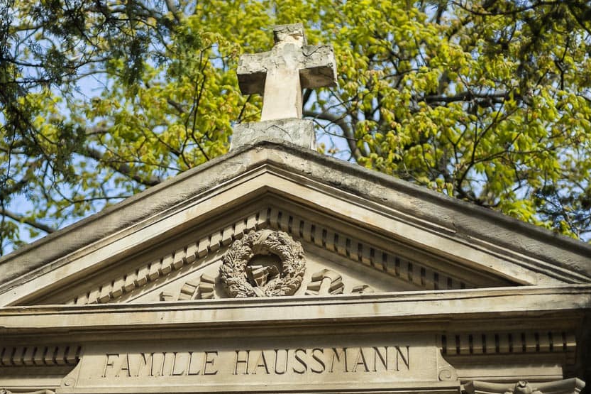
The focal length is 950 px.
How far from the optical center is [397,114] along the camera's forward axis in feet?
45.7

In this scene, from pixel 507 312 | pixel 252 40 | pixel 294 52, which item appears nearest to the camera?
pixel 507 312

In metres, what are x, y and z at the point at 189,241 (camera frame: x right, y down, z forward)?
(-0.84, 0.35, 7.45)

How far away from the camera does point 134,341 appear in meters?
7.06

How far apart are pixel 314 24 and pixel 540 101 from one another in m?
5.03

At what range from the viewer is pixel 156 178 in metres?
14.6

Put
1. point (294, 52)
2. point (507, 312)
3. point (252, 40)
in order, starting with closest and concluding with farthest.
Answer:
point (507, 312), point (294, 52), point (252, 40)

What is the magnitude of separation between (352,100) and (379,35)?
5.17ft

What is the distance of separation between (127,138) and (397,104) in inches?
167

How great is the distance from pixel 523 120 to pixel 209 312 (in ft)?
26.3

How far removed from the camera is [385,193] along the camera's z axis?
7.04m

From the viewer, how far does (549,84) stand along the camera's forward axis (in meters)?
14.0

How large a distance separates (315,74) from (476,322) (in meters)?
2.94

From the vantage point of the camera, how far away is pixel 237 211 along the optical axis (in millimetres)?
7524

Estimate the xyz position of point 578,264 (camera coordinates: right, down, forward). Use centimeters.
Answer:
(192, 46, 644)

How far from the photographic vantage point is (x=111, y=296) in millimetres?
7361

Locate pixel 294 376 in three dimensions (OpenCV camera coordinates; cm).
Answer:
(-1, 126, 664)

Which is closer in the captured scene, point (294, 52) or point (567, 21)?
point (567, 21)

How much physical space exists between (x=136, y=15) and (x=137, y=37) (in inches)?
13.2

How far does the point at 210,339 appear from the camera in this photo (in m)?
6.95

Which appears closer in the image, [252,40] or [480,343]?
[480,343]

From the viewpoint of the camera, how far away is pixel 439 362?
653 cm
